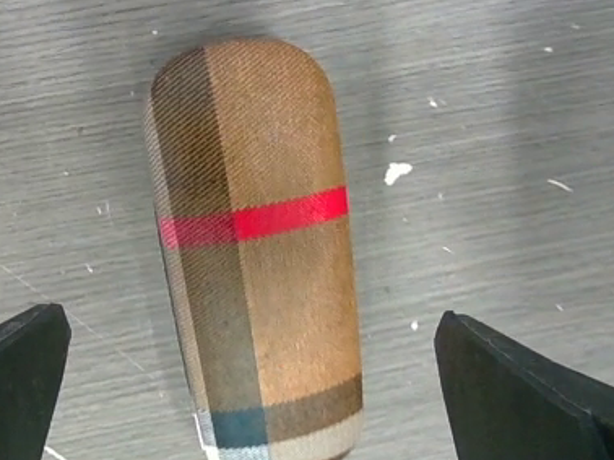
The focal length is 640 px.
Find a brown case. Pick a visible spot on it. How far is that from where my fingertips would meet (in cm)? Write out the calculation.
Where the fingertips would meet: pixel (249, 322), depth ~ 14.9 cm
Brown case: pixel (242, 117), depth ~ 18.5 cm
Forward = object depth - fingertip depth = 18.5 - 14.9 = 3.6 cm
Right of the fingertips ~ -0.3 cm
Down from the fingertips ~ -5.5 cm
Total distance = sqrt(forward**2 + right**2 + down**2) = sqrt(3.6**2 + (-0.3)**2 + (-5.5)**2) = 6.6 cm
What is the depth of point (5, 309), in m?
0.23
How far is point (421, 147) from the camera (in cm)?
23.0
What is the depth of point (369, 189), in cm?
23.3
